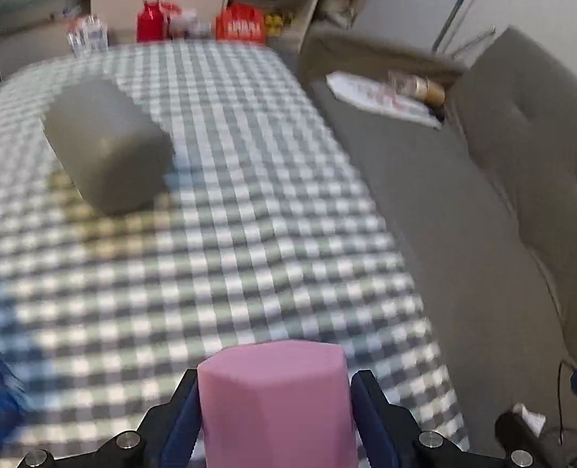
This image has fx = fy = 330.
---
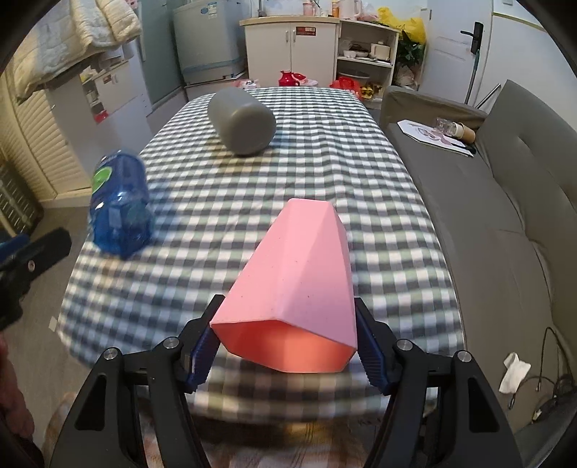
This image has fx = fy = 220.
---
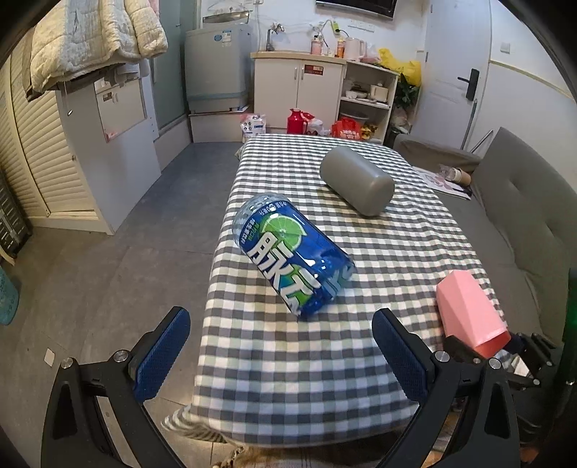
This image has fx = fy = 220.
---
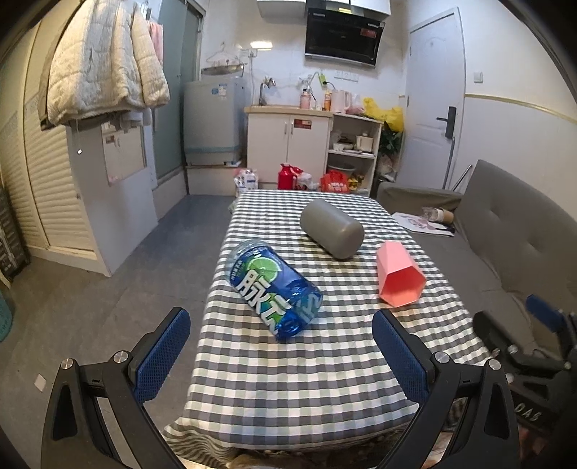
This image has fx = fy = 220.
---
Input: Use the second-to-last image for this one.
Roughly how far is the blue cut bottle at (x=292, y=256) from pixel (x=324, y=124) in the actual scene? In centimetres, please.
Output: approx 187 centimetres
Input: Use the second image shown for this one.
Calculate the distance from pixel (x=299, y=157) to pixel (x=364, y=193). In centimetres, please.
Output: Estimated: 9 centimetres.
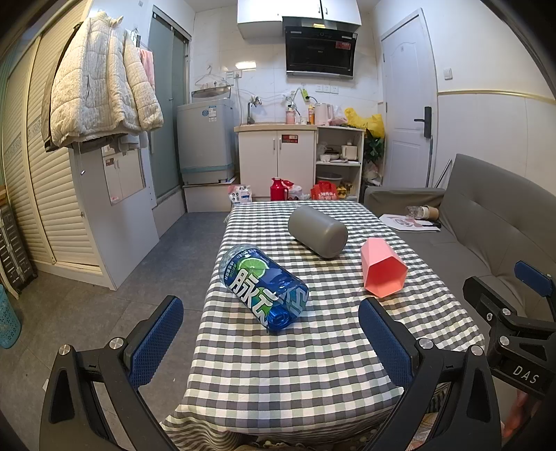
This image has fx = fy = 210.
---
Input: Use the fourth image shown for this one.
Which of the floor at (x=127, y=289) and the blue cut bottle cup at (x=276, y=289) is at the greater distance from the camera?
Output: The floor is farther.
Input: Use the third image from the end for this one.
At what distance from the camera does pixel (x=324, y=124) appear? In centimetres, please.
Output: I'd estimate 167 centimetres.
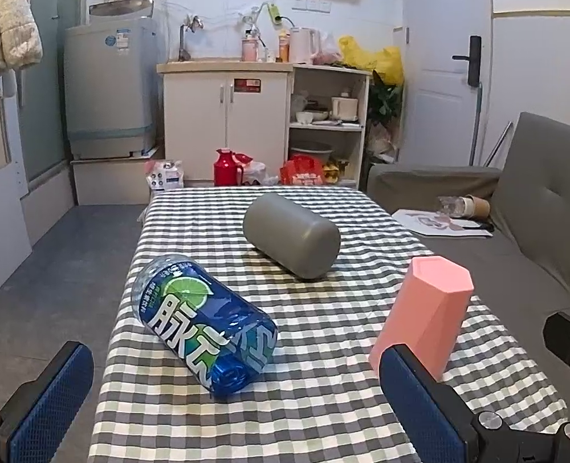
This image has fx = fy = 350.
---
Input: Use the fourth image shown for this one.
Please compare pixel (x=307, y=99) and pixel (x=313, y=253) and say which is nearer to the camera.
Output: pixel (x=313, y=253)
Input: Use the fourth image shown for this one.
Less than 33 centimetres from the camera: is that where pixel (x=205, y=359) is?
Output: Yes
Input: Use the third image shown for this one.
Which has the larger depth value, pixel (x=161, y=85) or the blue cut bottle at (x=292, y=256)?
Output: It would be pixel (x=161, y=85).
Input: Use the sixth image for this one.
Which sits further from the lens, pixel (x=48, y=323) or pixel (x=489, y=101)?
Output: Looks like pixel (x=489, y=101).
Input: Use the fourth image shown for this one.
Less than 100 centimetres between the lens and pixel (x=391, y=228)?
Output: Yes
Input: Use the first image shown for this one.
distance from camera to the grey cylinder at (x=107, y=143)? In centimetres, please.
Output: The grey cylinder at (x=107, y=143) sits about 17 centimetres away.
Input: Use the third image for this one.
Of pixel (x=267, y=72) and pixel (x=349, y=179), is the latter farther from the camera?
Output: No
